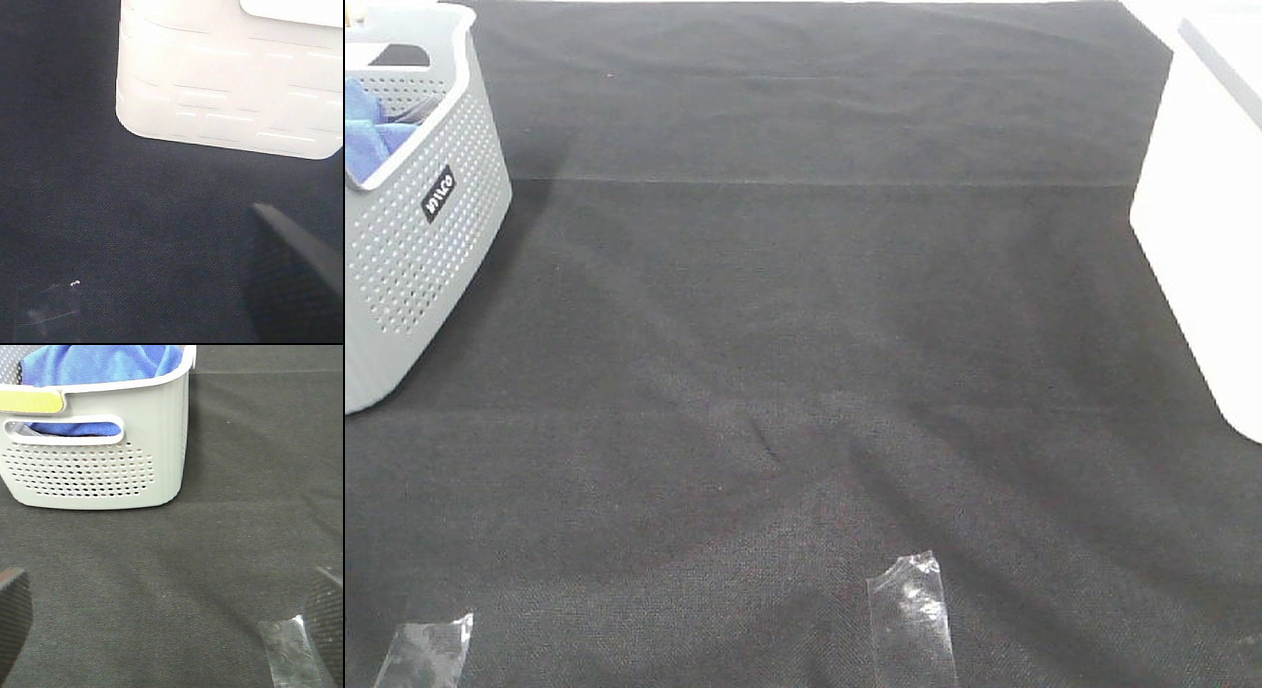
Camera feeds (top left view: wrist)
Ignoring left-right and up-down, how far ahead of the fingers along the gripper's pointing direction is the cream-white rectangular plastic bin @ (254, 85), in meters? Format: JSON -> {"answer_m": 0.242}
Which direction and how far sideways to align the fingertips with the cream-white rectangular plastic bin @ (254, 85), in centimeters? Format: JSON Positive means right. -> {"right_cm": 11.4}
